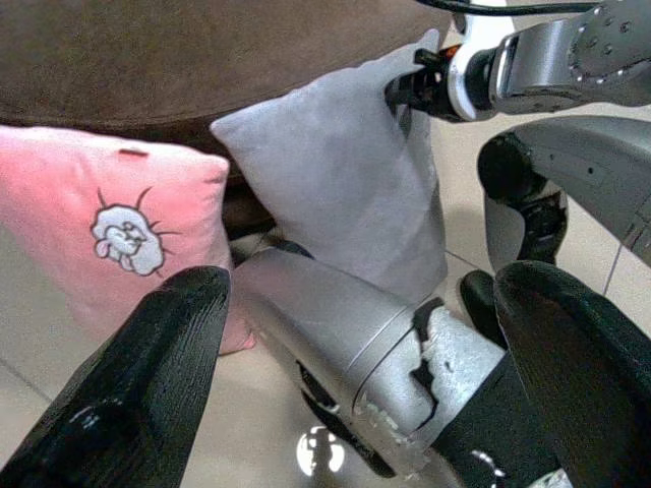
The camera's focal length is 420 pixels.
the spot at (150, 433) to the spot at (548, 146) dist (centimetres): 45.9
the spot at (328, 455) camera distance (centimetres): 59.3
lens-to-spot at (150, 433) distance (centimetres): 6.2
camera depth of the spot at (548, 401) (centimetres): 8.2
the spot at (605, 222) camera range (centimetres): 37.4
